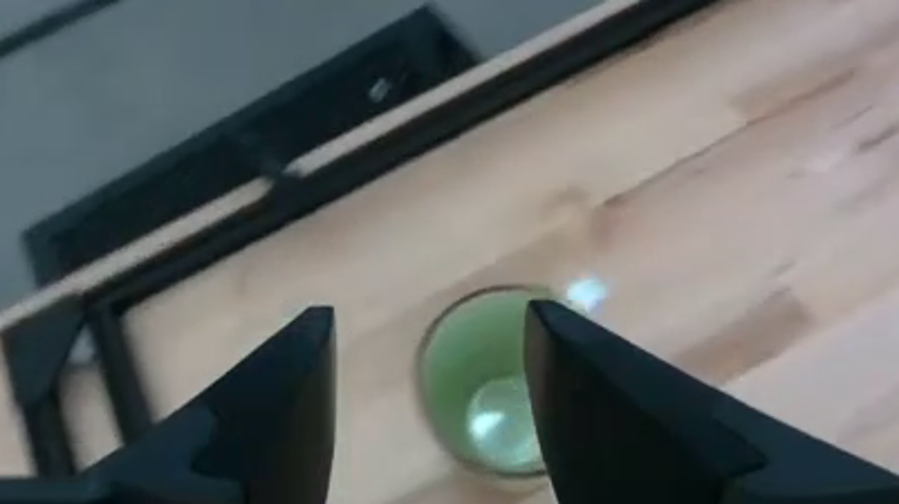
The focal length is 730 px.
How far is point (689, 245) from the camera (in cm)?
45.3
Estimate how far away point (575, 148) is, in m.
0.498
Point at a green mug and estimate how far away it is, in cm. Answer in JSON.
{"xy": [469, 359], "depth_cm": 33.8}
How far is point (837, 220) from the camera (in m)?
0.444
